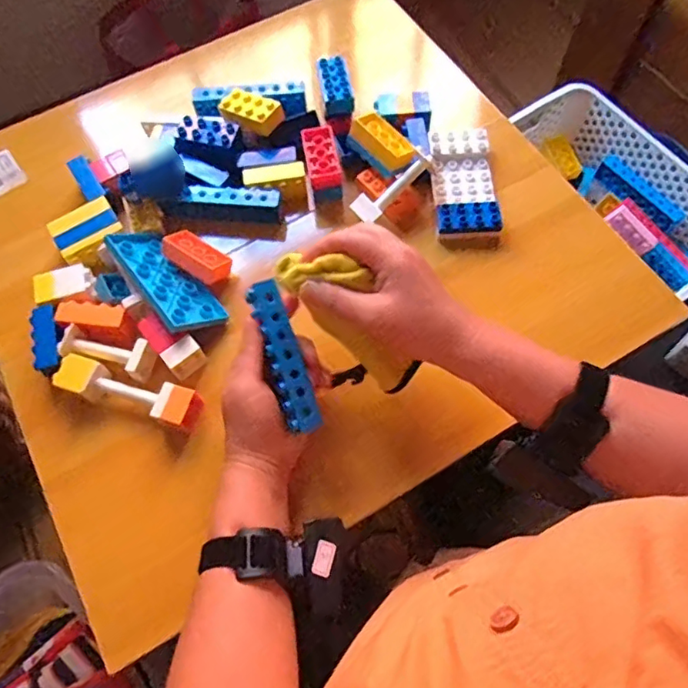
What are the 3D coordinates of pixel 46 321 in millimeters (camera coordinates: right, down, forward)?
(-279, -21, 526)

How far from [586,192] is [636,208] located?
8.3cm

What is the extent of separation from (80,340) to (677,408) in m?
0.493

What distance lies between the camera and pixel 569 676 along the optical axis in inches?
8.12

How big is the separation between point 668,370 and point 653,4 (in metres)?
0.554

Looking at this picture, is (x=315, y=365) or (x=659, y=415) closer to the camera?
(x=659, y=415)

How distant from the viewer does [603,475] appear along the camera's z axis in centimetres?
40.3

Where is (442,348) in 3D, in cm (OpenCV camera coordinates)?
(7.3, 0.3, 41.5)

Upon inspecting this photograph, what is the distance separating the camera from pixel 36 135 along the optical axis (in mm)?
668

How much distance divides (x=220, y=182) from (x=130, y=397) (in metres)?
0.238

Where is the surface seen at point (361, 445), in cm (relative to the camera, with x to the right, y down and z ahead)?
(1.5, 8.8, 48.4)

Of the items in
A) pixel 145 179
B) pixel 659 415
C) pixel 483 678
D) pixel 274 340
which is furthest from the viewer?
pixel 145 179

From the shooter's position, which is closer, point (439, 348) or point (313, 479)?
point (439, 348)

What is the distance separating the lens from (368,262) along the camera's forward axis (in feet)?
1.352

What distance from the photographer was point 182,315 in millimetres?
521

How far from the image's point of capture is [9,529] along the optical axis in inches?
30.23

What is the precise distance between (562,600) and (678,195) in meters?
0.666

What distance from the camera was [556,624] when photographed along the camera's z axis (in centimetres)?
22.6

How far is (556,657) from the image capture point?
8.40 inches

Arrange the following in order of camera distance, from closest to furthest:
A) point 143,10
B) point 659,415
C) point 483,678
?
1. point 483,678
2. point 659,415
3. point 143,10

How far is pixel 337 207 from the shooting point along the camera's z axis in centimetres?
60.8

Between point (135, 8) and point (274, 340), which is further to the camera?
point (135, 8)

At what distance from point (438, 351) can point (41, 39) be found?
1042 millimetres
